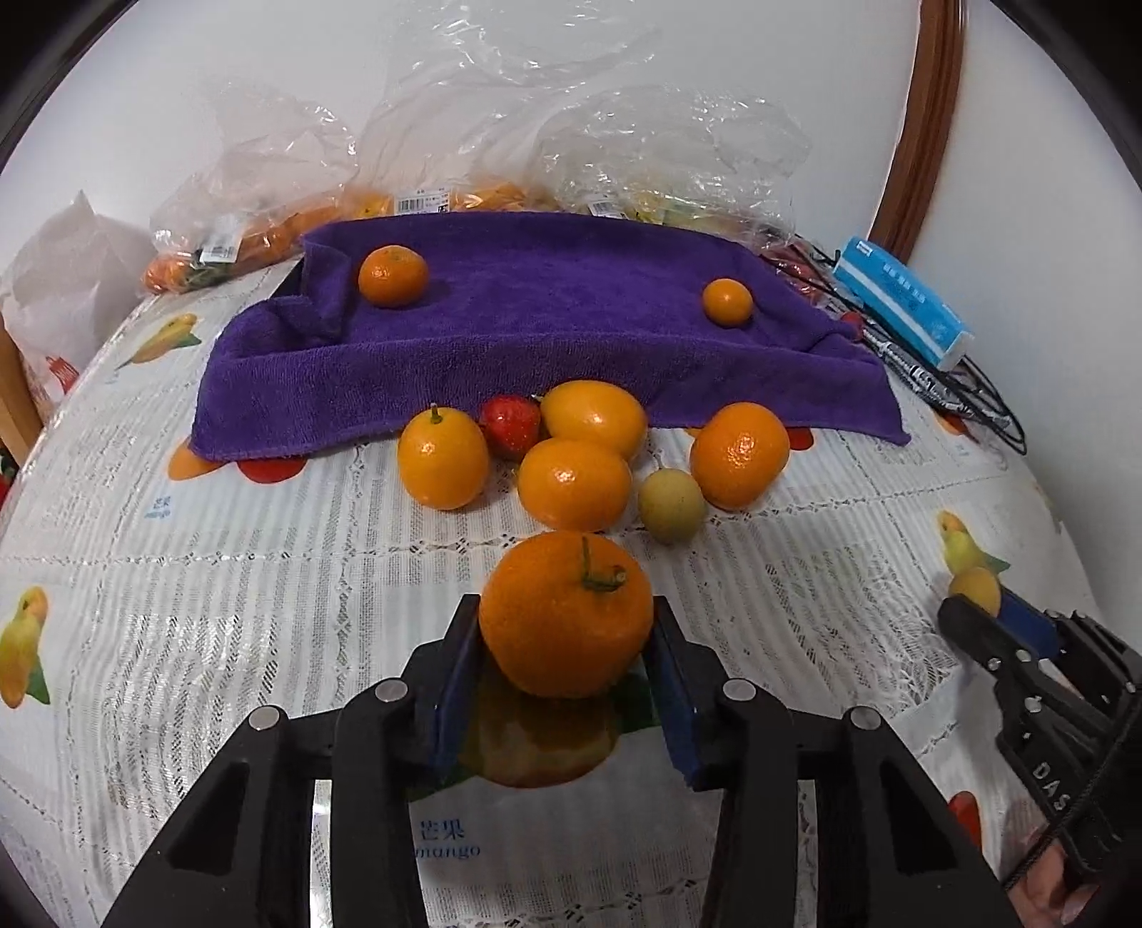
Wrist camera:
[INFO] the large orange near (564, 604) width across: 3.8 cm
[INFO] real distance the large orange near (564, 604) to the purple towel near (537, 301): 21.3 cm
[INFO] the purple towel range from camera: 25.0 cm
